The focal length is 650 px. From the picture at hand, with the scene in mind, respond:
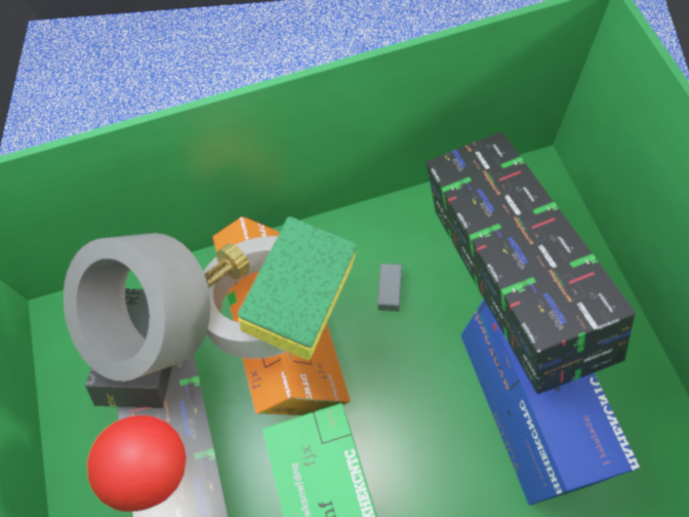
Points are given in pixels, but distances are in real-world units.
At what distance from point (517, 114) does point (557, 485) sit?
0.35 m

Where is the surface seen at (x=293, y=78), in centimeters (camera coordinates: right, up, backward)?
(-3.9, 14.0, -50.8)

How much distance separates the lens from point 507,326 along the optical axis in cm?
50.2

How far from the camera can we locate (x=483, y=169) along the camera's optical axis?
544 mm

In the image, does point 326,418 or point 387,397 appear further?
point 387,397

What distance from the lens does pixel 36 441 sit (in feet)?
1.99

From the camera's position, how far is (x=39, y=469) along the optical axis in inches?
23.51

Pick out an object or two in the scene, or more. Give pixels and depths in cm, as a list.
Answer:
- box [529,265]: 47.9 cm
- block [390,287]: 64.3 cm
- sponge [296,287]: 46.9 cm

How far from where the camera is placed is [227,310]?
0.66 m

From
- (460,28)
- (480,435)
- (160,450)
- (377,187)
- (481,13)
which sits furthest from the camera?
(481,13)

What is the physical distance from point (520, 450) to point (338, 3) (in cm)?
58.3

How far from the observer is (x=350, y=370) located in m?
0.63

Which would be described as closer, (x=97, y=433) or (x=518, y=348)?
(x=518, y=348)

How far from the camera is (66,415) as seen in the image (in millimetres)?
627

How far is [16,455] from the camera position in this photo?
564mm

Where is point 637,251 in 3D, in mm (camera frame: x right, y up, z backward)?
(272, 6, -615)

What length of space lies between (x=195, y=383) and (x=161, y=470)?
107 mm

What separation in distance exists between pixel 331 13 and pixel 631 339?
522 millimetres
